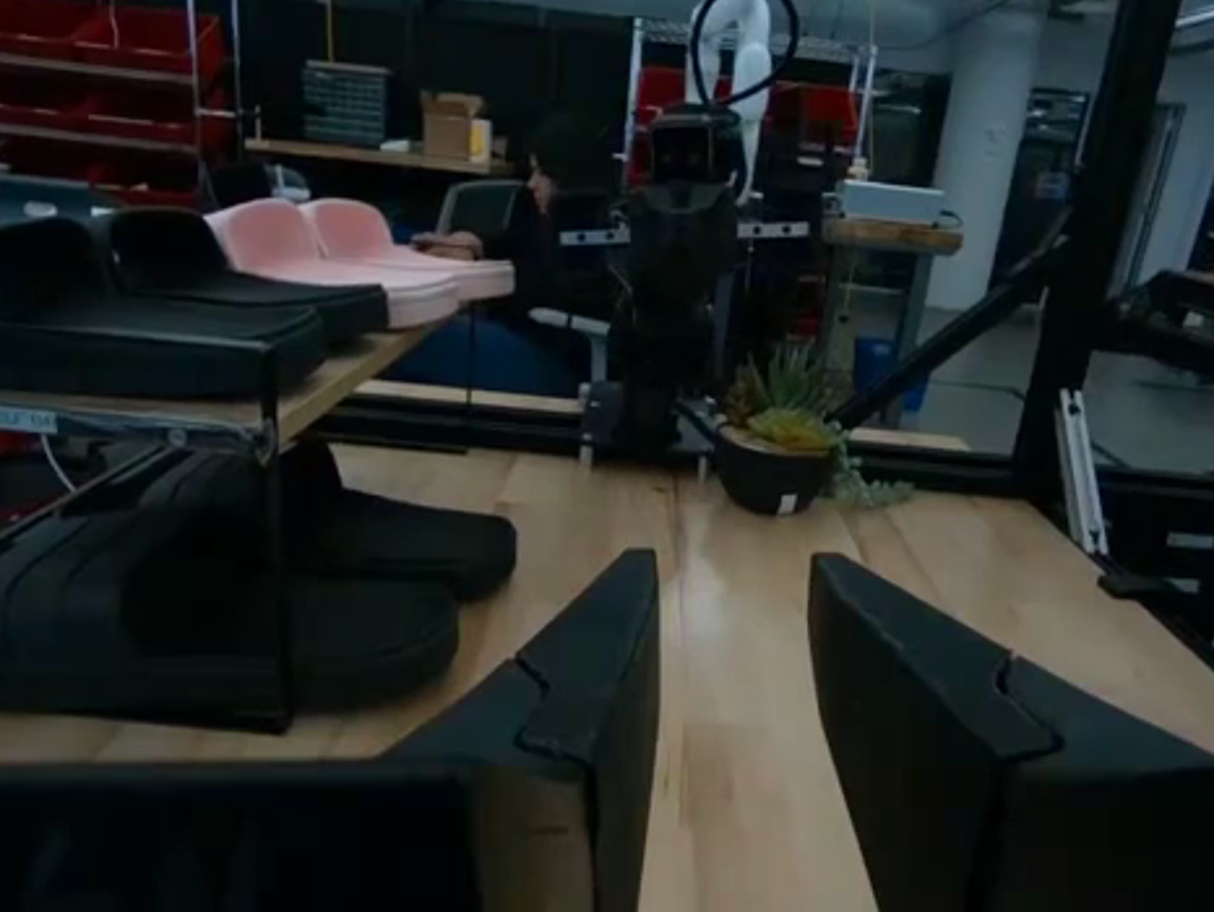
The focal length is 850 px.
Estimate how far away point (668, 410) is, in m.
0.769
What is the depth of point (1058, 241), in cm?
74.5
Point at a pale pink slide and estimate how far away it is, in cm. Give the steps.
Location: (267, 235)
Opposite edges: (212, 216), (456, 309)
Size in the image = sqrt((456 - 212)^2 + (309 - 216)^2) = 261 px
True size: about 15.8 cm
Depth = focal length * true size / size in the image = 850 * 15.8 / 261 = 51.5 cm
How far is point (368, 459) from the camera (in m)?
0.726
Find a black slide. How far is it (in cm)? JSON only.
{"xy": [162, 246], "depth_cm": 46.4}
